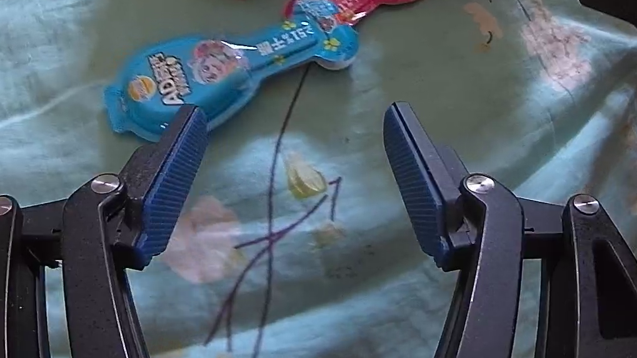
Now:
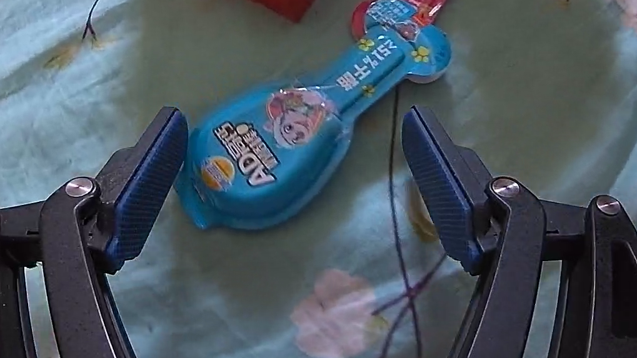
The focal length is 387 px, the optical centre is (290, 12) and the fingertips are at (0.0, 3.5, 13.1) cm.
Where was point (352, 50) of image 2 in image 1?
[275, 27]
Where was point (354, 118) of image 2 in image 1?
[261, 77]
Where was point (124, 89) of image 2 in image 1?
[89, 15]
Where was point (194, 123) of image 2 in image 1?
[135, 50]
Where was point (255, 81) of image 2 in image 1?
[193, 32]
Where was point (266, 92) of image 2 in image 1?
[198, 39]
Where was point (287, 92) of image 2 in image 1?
[213, 42]
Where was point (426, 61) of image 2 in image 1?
[334, 50]
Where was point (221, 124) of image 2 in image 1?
[156, 53]
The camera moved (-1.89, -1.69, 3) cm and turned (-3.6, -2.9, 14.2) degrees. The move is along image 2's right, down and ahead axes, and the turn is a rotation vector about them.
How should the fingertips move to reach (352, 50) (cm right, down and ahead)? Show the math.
In image 1: (275, 27)
Lens distortion: small
Without the rotation = (275, 27) rotated by (3.6, 2.9, -14.2) degrees = (296, 4)
Disparity in x = 296 − 352 = -56 px
Pixels from centre = 296 − 290 = 6 px
Depth = (focal length × move right − pixels from centre × move ahead) ÷ disparity = (387 × (-1.89) − 6 × 3) ÷ (-56) = (-731.43 − 18) ÷ (-56) = -749.43 ÷ (-56) = 13.4 cm
Right of the camera = (x − centre x) × depth ÷ focal length = (352 − 290) × 13.4 ÷ 387 = 2.1 cm
Down from the camera = (y − centre y) × depth ÷ focal length = (50 − 12) × 13.4 ÷ 387 = 1.3 cm
From the fingertips = (right, down, depth) − fingertips = (2.1, 1.3, 13.4) − (0.0, 3.5, 13.1) = (2.1, -2.2, 0.3) cm
Is that point where the fingertips would close? no
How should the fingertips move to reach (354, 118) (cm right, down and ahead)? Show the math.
In image 1: (261, 77)
Lens distortion: small
Without the rotation = (261, 77) rotated by (3.6, 2.9, -14.2) degrees = (294, 55)
Disparity in y = 55 − 118 = -63 px
Pixels from centre = 55 − 12 = 43 px
Depth = (focal length × move down − pixels from centre × move ahead) ÷ disparity = (387 × (-1.69) − 43 × 3) ÷ (-63) = (-654.03 − 129) ÷ (-63) = -783.03 ÷ (-63) = 12.4 cm
Right of the camera = (x − centre x) × depth ÷ focal length = (354 − 290) × 12.4 ÷ 387 = 2.1 cm
Down from the camera = (y − centre y) × depth ÷ focal length = (118 − 12) × 12.4 ÷ 387 = 3.4 cm
From the fingertips = (right, down, depth) − fingertips = (2.1, 3.4, 12.4) − (0.0, 3.5, 13.1) = (2.1, -0.1, -0.7) cm
Is that point where the fingertips would close? maybe
